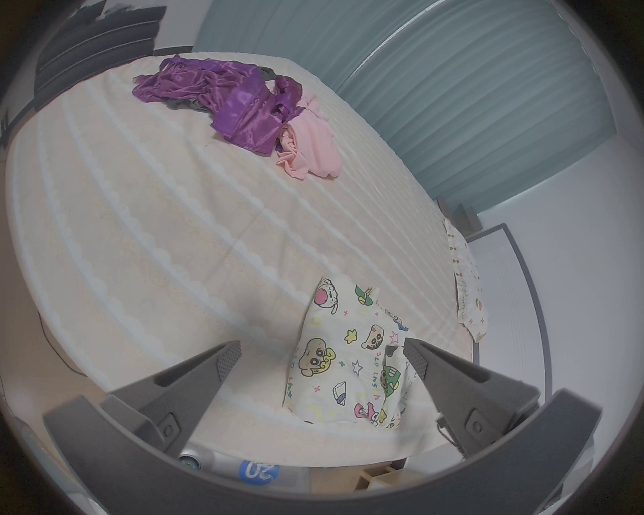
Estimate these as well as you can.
point (352, 316) depth estimate	0.249 m.
distance from camera to point (267, 147)	0.286 m.
depth of point (335, 274)	0.303 m.
estimated 3D distance, point (396, 268) to point (352, 316)	0.245 m.
point (287, 336) depth (from camera)	0.214 m.
point (313, 285) camera depth	0.268 m.
deeper of point (442, 147) and point (396, 268)	Point (442, 147).
